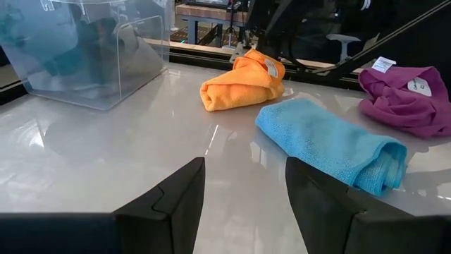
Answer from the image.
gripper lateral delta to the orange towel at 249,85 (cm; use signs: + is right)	2.4
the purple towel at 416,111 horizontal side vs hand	right
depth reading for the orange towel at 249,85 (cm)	35.5
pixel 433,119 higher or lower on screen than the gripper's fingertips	higher
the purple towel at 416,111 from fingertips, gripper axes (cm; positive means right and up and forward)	26.1, -3.2, 21.9
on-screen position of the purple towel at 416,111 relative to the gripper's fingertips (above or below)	above
